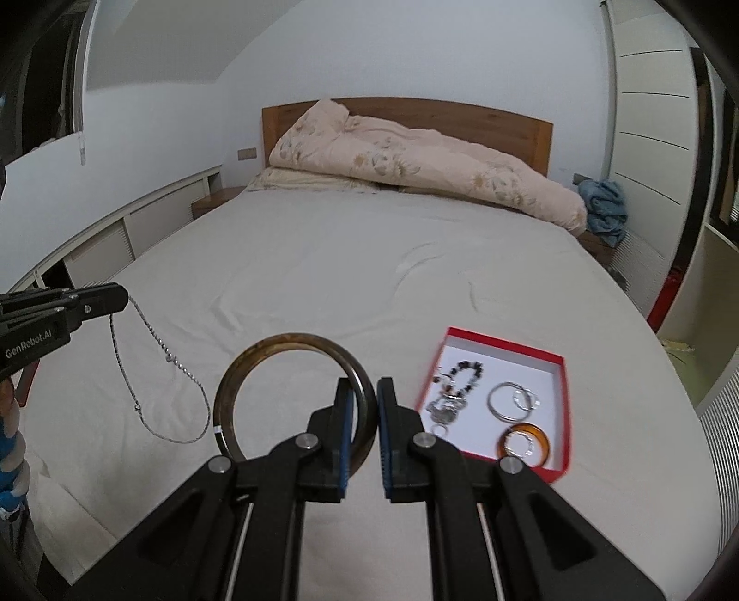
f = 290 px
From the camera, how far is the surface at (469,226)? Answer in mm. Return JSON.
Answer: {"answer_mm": 895}
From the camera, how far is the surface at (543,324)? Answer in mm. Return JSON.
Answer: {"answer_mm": 486}
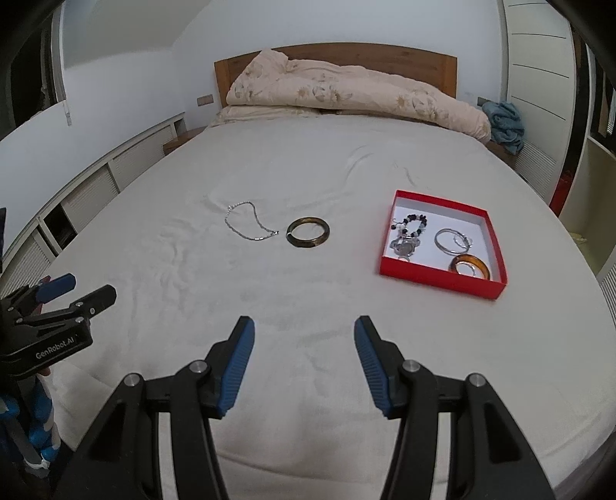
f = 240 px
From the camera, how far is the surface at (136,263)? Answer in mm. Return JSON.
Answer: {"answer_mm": 397}
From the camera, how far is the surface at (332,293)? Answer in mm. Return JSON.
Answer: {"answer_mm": 316}
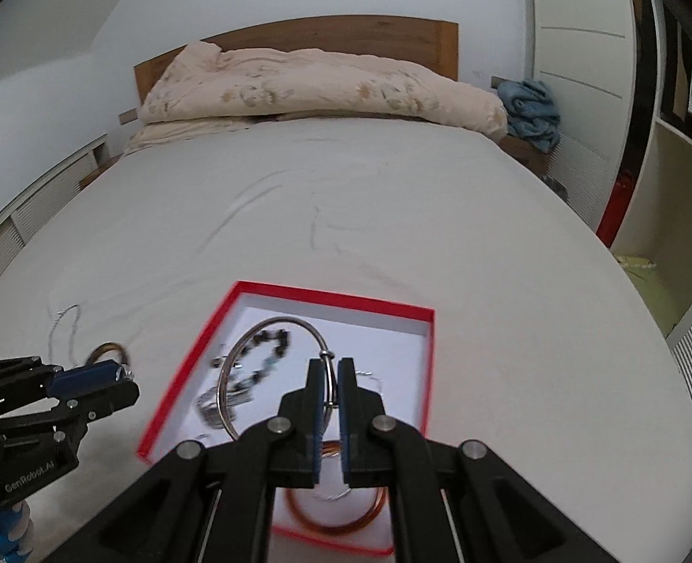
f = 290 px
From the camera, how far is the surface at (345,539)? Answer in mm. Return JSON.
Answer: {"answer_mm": 139}
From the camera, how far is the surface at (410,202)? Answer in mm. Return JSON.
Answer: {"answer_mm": 482}
